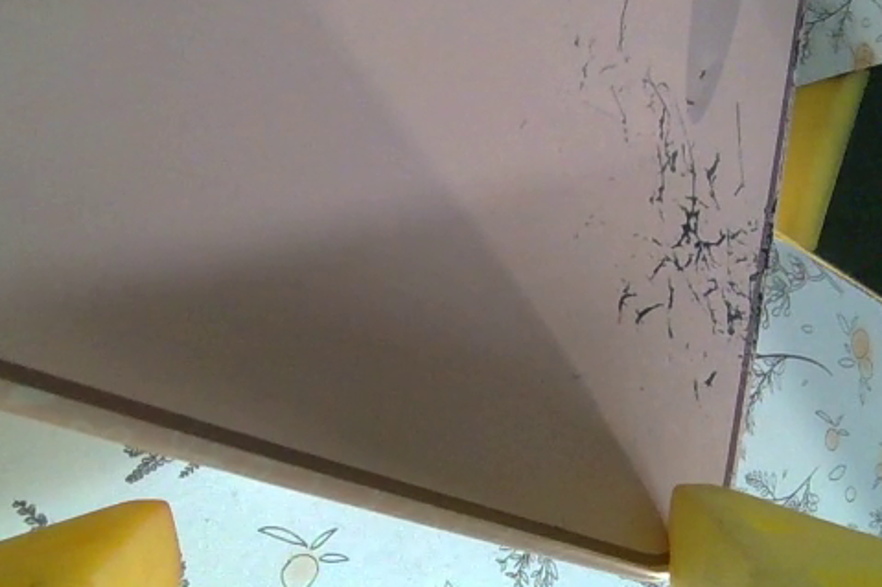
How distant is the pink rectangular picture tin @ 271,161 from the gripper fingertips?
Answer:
52 mm from the fingertips.
